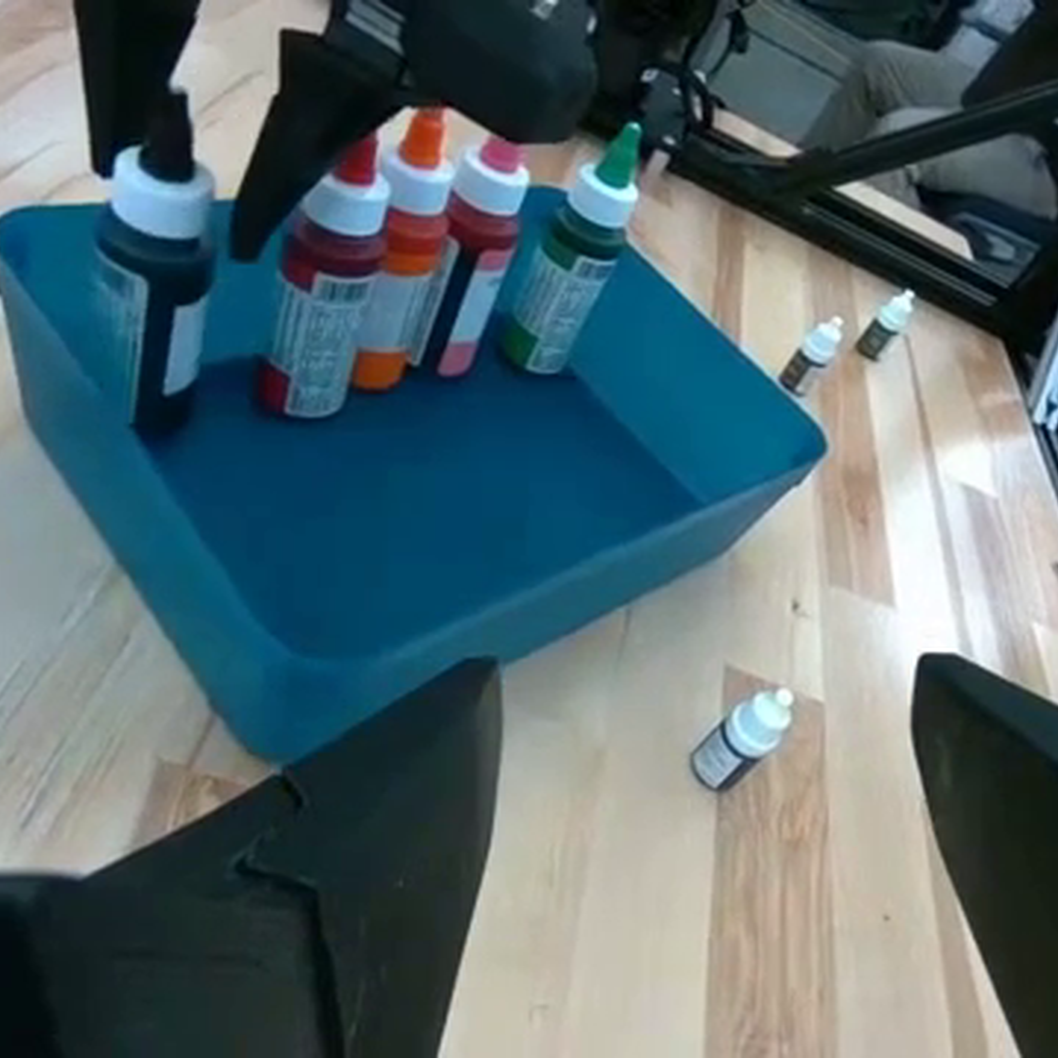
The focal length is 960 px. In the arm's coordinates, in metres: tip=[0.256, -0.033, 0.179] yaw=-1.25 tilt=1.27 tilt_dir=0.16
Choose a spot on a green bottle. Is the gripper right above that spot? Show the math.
Green bottle: pixel (580, 245)
Spot straight below the gripper: below the image
Error right in the image ≈ 0.005 m
Error up in the image ≈ 0.322 m
Image right, in the arm's axes = (cos(yaw), sin(yaw)) = (cos(-1.25), sin(-1.25)) = (0.315, -0.949)
Image up, in the arm's axes = (-sin(yaw), cos(yaw)) = (0.949, 0.315)
Move = error right · image right + error up · image up = 0.005 · (0.315, -0.949) + 0.322 · (0.949, 0.315) = (0.307, 0.097) m
New position = tip + move = (0.256, -0.033) + (0.307, 0.097) = (0.563, 0.064) m
Distance to move = √(0.307² + 0.097²) = 0.322 m
Lined up (within 0.02 m)? 0.322 ≥ 0.02, so no
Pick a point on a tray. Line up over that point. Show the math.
Tray: pixel (398, 539)
Spot straight below the gripper: below the image
Error right in the image ≈ -0.026 m
Error up in the image ≈ 0.200 m
Image right, in the arm's axes = (cos(yaw), sin(yaw)) = (cos(-1.25), sin(-1.25)) = (0.315, -0.949)
Image up, in the arm's axes = (-sin(yaw), cos(yaw)) = (0.949, 0.315)
Move = error right · image right + error up · image up = -0.026 · (0.315, -0.949) + 0.200 · (0.949, 0.315) = (0.182, 0.088) m
New position = tip + move = (0.256, -0.033) + (0.182, 0.088) = (0.438, 0.055) m
Distance to move = √(0.182² + 0.088²) = 0.202 m
Lined up before moving (within 0.02 m)? 0.202 ≥ 0.02, so no
